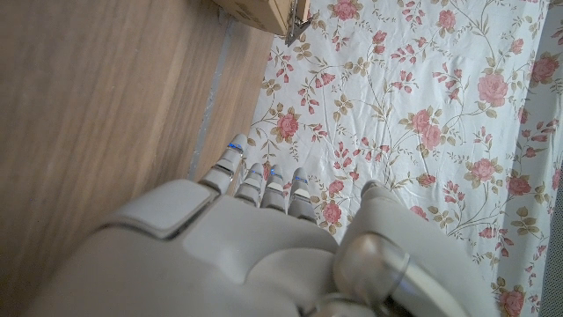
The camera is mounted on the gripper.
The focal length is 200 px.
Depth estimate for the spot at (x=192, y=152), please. 227 mm
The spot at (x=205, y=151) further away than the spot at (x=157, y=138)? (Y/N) Y
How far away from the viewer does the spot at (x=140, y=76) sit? 130 mm
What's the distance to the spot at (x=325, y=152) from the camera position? 524 mm
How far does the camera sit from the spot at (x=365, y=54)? 533 mm
